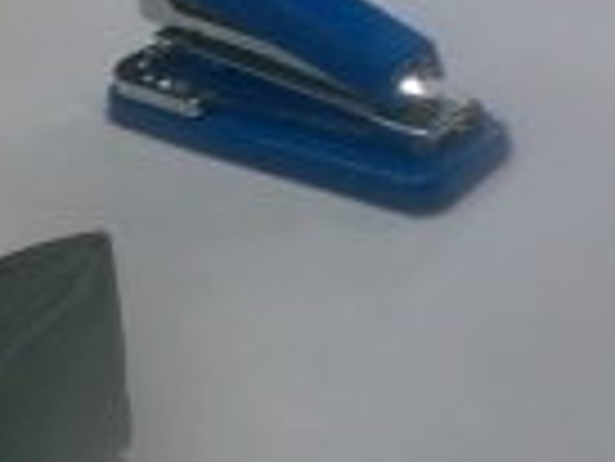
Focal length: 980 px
depth at the spot at (213,114) (meters): 0.311
measured depth of the spot at (289,316) (meters): 0.240
the spot at (410,74) observed depth (meters): 0.275
